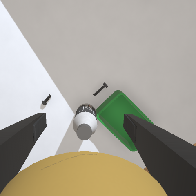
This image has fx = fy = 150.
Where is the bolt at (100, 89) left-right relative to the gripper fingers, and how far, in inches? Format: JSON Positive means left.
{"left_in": -1.6}
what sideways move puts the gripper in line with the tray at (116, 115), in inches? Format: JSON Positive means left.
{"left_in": -3.5}
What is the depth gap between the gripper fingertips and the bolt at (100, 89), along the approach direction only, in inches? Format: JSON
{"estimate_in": 9.1}
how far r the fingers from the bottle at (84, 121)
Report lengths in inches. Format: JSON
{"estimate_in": 5.4}
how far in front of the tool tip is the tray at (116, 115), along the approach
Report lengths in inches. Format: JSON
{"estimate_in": 9.2}
